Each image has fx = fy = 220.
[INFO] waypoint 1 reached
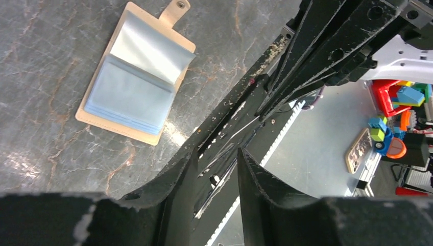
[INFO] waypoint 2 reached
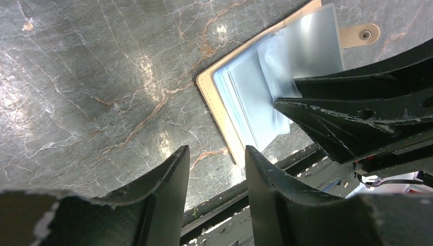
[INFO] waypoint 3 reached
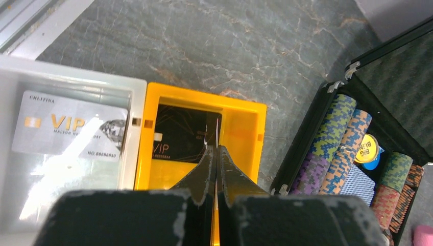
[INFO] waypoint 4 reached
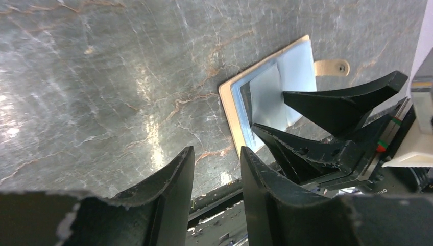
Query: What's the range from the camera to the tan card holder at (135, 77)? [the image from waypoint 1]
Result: 10.9 inches.
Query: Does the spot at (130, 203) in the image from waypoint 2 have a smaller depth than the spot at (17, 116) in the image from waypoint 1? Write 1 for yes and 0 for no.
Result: 1
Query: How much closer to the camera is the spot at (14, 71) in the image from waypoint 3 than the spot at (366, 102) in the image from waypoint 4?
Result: 1.7 inches.
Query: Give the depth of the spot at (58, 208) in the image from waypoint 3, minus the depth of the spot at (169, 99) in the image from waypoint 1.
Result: -10.7 inches.
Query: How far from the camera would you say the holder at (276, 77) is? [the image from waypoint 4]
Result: 10.5 inches.
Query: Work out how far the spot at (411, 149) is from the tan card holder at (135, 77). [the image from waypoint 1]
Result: 39.4 inches.
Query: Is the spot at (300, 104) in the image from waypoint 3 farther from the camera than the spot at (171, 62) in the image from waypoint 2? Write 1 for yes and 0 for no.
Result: 1
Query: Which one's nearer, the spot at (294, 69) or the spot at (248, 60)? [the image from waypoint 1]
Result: The spot at (294, 69).
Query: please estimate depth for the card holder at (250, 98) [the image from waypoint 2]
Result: 7.9 inches.
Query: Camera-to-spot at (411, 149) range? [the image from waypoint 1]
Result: 32.3 inches.
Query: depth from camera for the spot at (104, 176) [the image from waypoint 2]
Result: 6.0 inches.
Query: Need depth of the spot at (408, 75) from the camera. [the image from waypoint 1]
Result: 13.1 inches.
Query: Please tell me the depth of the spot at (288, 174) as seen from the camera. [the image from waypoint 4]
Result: 9.3 inches.
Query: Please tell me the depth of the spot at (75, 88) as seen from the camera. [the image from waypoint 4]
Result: 6.2 inches.
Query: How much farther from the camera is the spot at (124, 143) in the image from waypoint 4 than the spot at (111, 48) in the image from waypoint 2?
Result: 2.0 inches.
